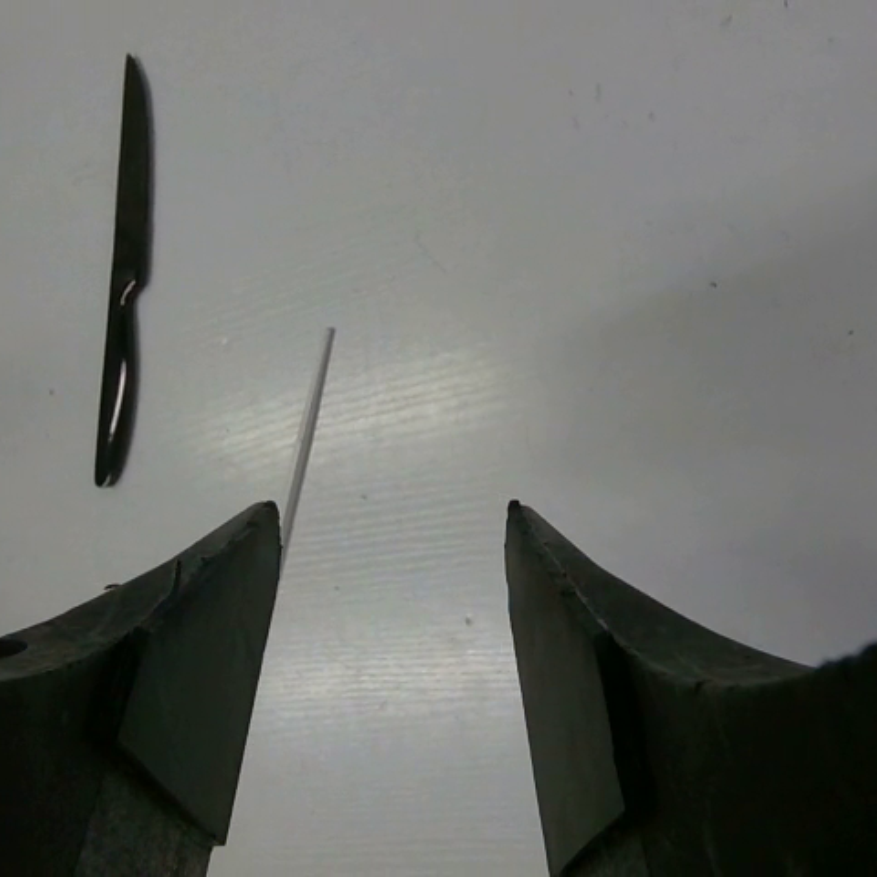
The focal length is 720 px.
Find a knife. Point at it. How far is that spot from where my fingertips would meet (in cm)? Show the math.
Where the fingertips would meet: pixel (389, 523), depth ≈ 14.9 cm
Knife: pixel (123, 276), depth ≈ 35.1 cm
Forward = object depth - fingertip depth = 35.1 - 14.9 = 20.2 cm
Right of the fingertips ≈ -13.8 cm
Down from the fingertips ≈ -9.6 cm
Distance = √(forward² + right² + down²) = √(20.2² + (-13.8)² + (-9.6)²) = 26.3 cm
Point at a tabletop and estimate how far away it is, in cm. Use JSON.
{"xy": [693, 276], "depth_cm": 26.8}
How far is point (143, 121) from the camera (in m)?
0.352
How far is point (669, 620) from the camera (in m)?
0.086
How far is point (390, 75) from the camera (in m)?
0.311
